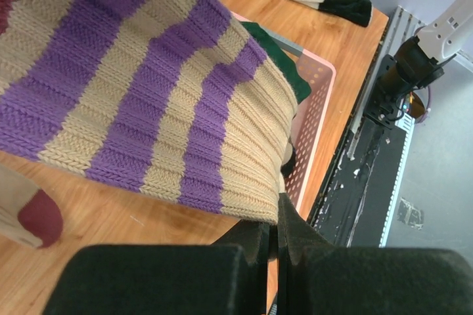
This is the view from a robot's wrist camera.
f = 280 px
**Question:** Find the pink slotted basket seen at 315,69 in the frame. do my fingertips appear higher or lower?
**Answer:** Lower.

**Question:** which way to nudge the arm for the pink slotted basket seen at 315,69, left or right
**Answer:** Right.

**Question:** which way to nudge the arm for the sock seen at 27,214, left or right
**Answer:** Left.

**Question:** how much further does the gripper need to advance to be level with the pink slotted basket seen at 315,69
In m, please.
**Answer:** Approximately 0.344 m.

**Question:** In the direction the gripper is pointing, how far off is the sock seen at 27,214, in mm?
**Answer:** Approximately 73 mm.

